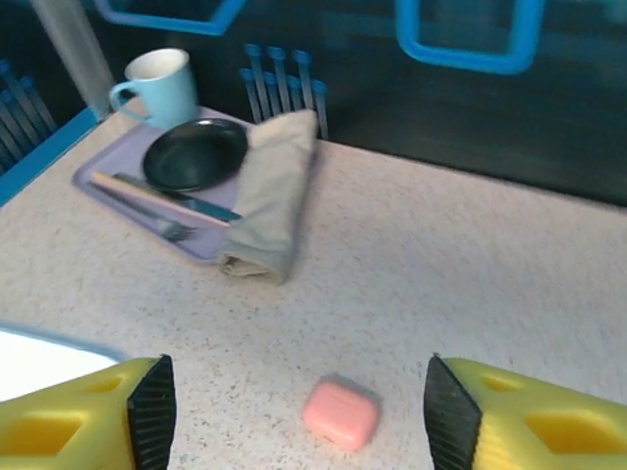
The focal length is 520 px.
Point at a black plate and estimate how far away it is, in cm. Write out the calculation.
Location: (199, 153)
Opposite edges: (142, 169), (245, 143)
Size in the image = sqrt((245 - 142)**2 + (169 - 143)**2) = 106 px
True size ~ 14.3 cm
Distance from the camera = focal length * true size / size in the image = 520 * 14.3 / 106 = 70.2 cm
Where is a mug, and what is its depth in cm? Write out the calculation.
Location: (158, 76)
Opposite edges: (145, 53), (158, 126)
Size in the image = sqrt((158 - 145)**2 + (126 - 53)**2) = 74 px
True size ~ 10.6 cm
Distance from the camera = focal length * true size / size in the image = 520 * 10.6 / 74 = 74.5 cm
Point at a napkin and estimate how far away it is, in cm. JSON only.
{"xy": [258, 246], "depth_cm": 56.0}
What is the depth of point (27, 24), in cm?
78.3
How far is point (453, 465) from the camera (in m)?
0.08
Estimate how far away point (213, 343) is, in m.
0.52
